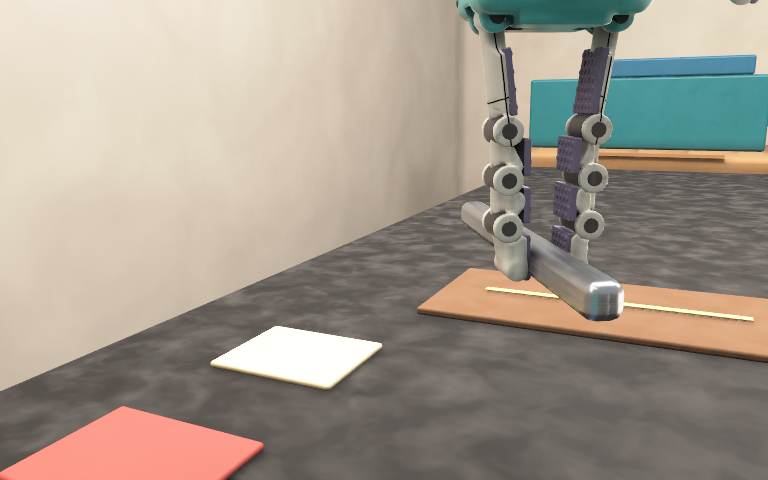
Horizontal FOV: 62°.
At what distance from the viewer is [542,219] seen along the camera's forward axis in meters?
1.204

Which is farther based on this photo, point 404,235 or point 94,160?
point 94,160

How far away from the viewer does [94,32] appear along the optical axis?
1.292 m

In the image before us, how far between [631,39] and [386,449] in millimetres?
2857

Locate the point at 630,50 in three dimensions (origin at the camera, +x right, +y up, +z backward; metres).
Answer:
(1.096, 0.843, -2.868)

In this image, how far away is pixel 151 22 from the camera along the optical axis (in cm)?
142.2

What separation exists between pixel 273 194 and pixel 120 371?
1.358m

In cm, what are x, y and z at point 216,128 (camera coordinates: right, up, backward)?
(-42.6, 28.4, -164.2)

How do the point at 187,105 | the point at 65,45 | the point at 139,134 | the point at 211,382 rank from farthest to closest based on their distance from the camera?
the point at 187,105
the point at 139,134
the point at 65,45
the point at 211,382

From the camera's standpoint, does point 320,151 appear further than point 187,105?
Yes

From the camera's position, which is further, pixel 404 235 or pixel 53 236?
pixel 53 236

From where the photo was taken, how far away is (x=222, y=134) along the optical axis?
5.460 ft

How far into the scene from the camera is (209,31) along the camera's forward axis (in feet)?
5.216

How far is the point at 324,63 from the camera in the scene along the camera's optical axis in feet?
6.832

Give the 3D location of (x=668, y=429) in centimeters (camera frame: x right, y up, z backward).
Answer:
(19.7, -13.1, -44.6)

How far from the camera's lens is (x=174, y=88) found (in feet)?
4.921

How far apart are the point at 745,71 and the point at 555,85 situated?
584 mm

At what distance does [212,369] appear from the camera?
21.92 inches

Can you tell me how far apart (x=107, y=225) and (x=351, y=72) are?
1.146 m

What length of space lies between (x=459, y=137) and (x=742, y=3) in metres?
3.030

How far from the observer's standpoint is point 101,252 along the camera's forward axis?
1.351 meters

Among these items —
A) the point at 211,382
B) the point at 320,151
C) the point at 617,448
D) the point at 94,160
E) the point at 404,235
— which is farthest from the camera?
the point at 320,151

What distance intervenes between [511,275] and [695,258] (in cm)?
68.7
